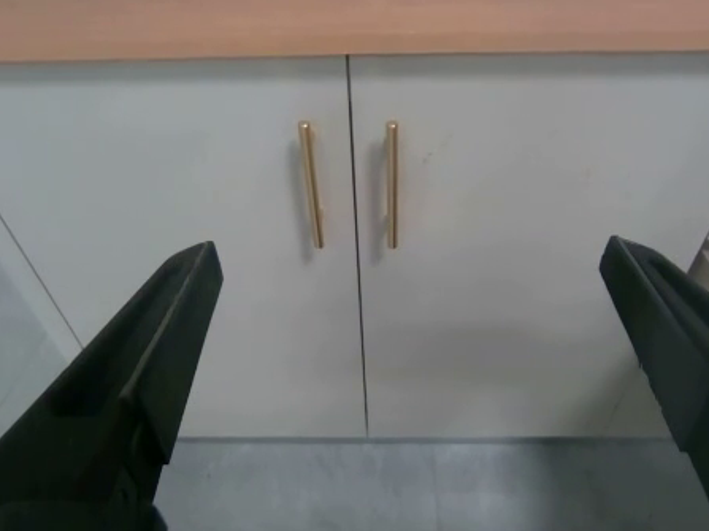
Query: Need depth of the surface at column 508, row 357 from the camera. Give it in cm. Roughly is fine.
Result: That's 76 cm.
Query: How far off is the cupboard doors located at column 346, row 194 from whoever took this picture, in cm? Roughly is fine.
Result: Around 57 cm.
Query: From the viewpoint of this shot, is the surface at column 513, row 328 under 41 cm away? Reply YES or NO.
Result: NO.
Query: I'm trying to figure out if the surface at column 302, row 152 or the surface at column 530, row 460 is closer to the camera. Which?
Result: It's the surface at column 302, row 152.
Query: Does the gap between the lens and the surface at column 352, row 289 exceed 40 cm? Reply YES or NO.
Result: YES.
Query: Judging from the image, how far is the cupboard doors located at column 346, row 194 from the surface at column 349, row 463, in cm? Roughly is fine.
Result: They're about 65 cm apart.
Query: Give me the depth of the surface at column 349, row 463. Give it in cm. Roughly is fine.
Result: 102 cm, roughly.
Query: Estimate the true distance between the surface at column 530, row 460 and the surface at column 302, row 152. Give it in cm. Roughly is fine.
Result: 80 cm
